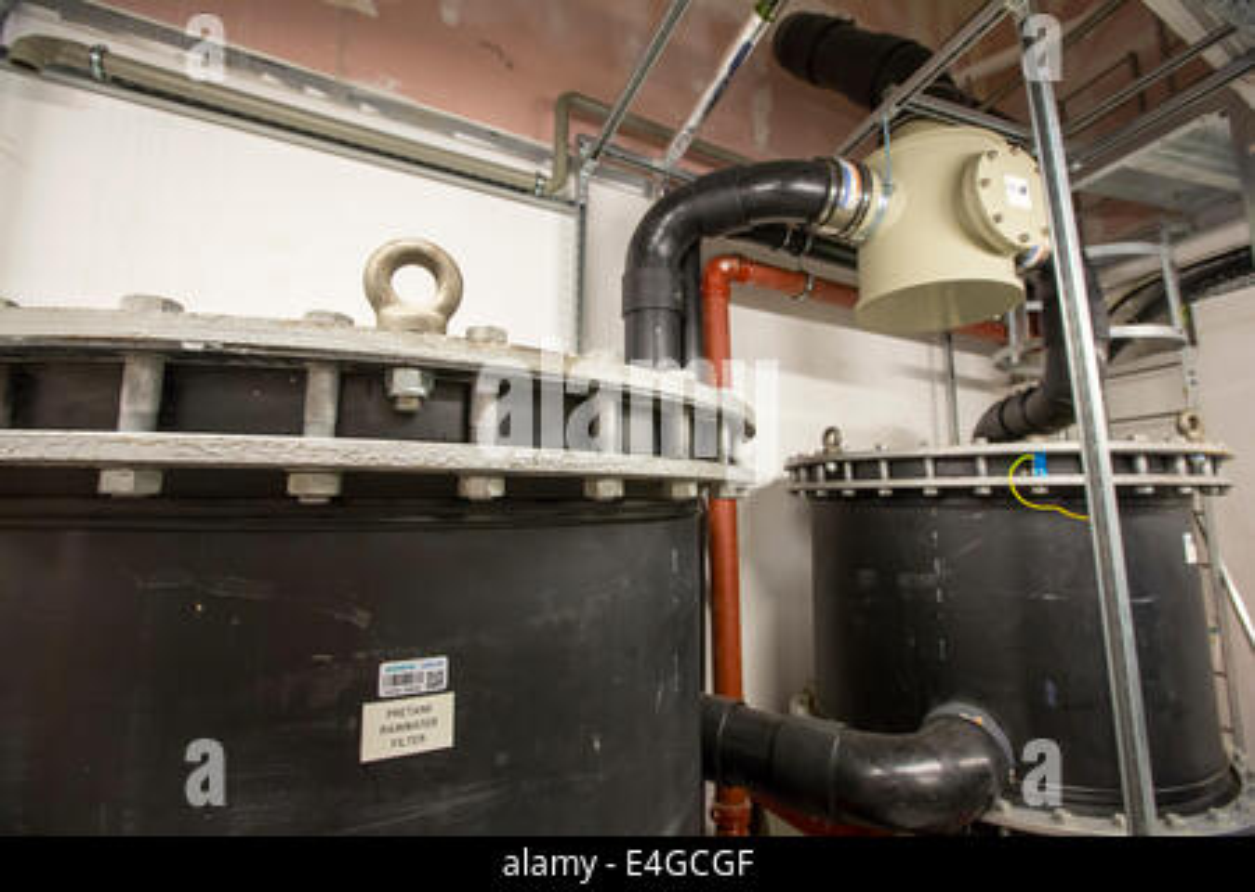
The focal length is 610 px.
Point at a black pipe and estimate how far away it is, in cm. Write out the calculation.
Location: (860, 765)
Endpoints: (704, 748), (1008, 781)
Span in the image = sqrt((1008 - 704)**2 + (781 - 748)**2) = 306 px
Actual span ~ 62.4 cm
Depth = focal length * actual span / span in the image = 610 * 62.4 / 306 = 124.4 cm
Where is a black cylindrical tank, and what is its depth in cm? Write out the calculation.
Location: (1016, 611)
Endpoints: (804, 489), (1211, 701)
Span in the image = sqrt((1211 - 804)**2 + (701 - 489)**2) = 459 px
Actual span ~ 107.3 cm
Depth = focal length * actual span / span in the image = 610 * 107.3 / 459 = 142.6 cm
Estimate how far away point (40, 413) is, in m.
0.74
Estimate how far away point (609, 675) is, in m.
0.88
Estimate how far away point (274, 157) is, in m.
1.63
